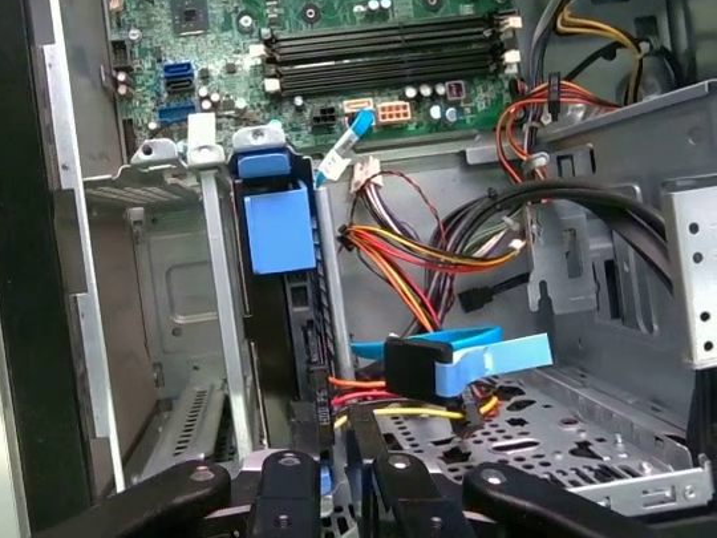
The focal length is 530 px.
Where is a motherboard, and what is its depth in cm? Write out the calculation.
Location: (258, 12)
Endpoints: (109, 25), (509, 25)
Size in the image = 509 - 109 = 400 px
True size ≈ 23.6 cm
Depth = focal length * true size / size in the image = 530 * 23.6 / 400 = 31.3 cm
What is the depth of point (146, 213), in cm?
32.4
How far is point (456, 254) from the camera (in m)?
0.258
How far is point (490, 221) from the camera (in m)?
0.319
